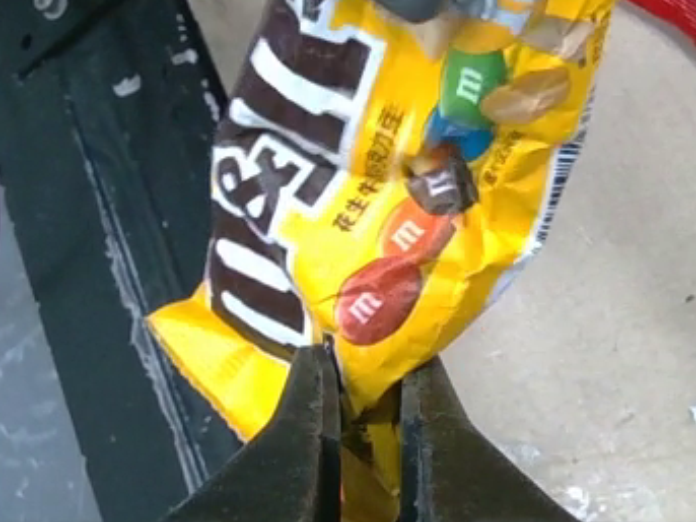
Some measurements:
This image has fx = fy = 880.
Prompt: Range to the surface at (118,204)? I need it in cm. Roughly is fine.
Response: 35 centimetres.

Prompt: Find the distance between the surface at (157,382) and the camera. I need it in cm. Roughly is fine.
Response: 33 centimetres.

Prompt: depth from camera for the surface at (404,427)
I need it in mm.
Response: 106 millimetres.

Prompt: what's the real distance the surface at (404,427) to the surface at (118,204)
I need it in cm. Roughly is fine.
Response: 26 centimetres.

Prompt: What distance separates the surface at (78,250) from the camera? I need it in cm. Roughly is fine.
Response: 35 centimetres.

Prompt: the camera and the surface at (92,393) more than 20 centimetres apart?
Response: Yes.

